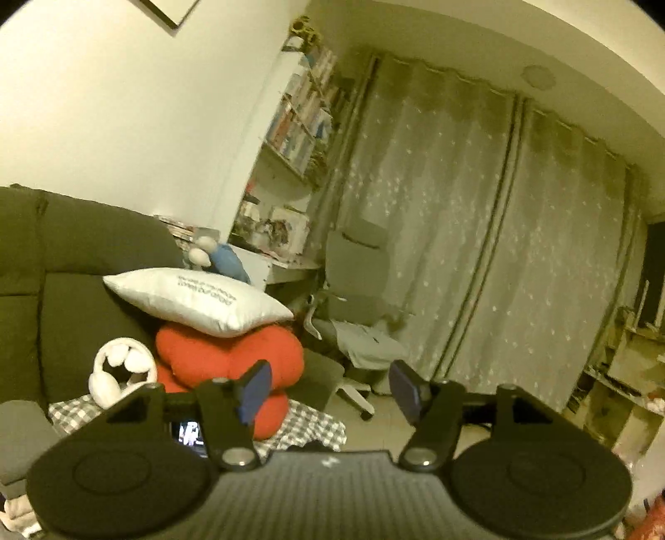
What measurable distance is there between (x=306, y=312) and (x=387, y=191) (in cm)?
100.8

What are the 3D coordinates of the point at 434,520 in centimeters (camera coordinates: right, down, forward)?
(1.9, 4.1, 4.4)

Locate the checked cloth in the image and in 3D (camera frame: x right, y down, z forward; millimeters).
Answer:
[316, 419], at (-38, 377, 886)

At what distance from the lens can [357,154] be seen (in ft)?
6.886

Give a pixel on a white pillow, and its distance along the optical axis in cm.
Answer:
(195, 299), 59.1 cm

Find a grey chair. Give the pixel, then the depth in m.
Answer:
(357, 299), 1.911 m

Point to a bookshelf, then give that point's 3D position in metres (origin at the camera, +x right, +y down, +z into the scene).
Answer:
(299, 125), at (-0.171, -0.974, 1.613)

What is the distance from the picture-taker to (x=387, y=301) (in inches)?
83.60

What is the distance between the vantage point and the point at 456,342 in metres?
2.008

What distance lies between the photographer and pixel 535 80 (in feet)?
4.819

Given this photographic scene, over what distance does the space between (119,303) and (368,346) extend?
1.248m

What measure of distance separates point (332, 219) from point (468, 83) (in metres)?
1.585

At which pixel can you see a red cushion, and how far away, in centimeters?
(232,357), 63.1 centimeters

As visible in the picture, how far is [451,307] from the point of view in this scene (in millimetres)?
2023

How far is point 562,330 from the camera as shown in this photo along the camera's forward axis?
1.841 metres

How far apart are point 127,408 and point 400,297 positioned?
2.100 m

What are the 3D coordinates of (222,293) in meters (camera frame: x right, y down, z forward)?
(-0.215, 0.000, 0.610)

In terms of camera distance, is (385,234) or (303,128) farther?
(385,234)

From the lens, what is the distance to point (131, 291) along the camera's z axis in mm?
607

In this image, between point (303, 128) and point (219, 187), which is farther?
point (303, 128)

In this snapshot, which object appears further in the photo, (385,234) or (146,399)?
(385,234)

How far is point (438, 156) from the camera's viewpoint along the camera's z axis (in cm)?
197.2

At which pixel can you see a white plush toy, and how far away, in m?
[118,371], 0.583 m
